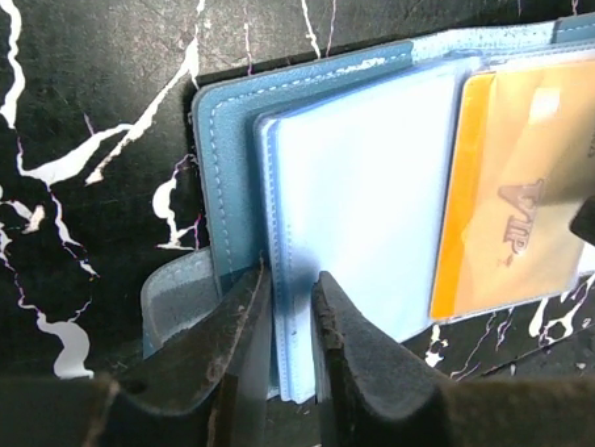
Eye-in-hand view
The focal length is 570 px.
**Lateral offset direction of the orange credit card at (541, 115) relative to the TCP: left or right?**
Looks like right.

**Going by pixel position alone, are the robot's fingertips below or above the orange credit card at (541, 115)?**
The robot's fingertips appear below the orange credit card at (541, 115) in the image.

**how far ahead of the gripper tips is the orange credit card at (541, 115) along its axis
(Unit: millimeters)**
That'd be 46 mm.

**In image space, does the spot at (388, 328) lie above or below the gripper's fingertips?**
The spot at (388, 328) appears below the gripper's fingertips in the photo.

